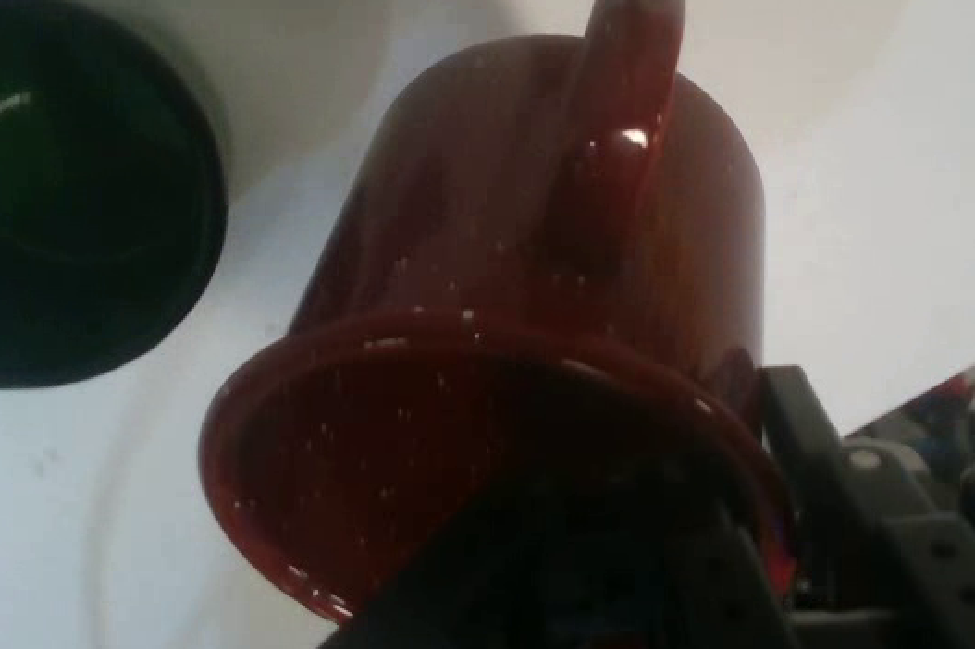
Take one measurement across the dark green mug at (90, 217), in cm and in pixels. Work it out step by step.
True span ≈ 8.5 cm
Edges: (90, 12), (90, 378)
Span in the image = 378 - 12 = 366 px
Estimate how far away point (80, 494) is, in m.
0.345
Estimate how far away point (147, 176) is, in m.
0.316
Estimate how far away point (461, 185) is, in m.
0.162
